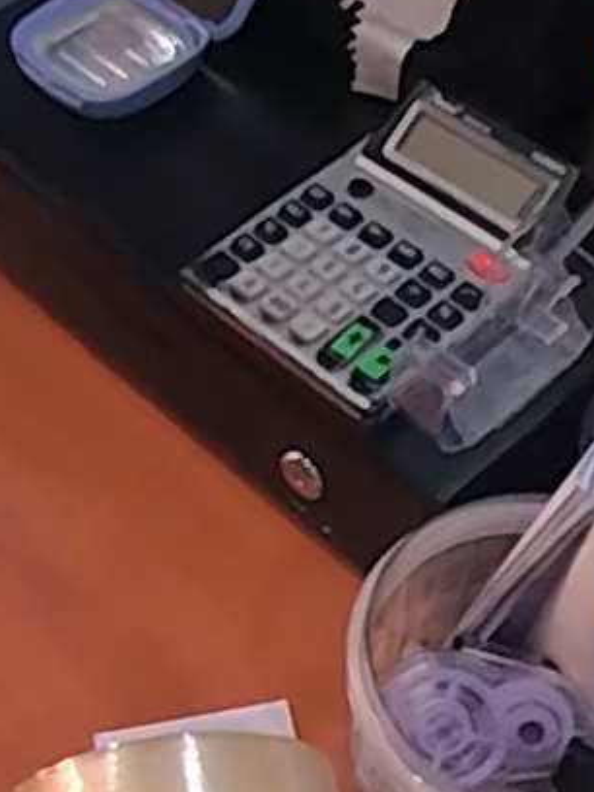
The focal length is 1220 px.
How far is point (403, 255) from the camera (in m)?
0.423
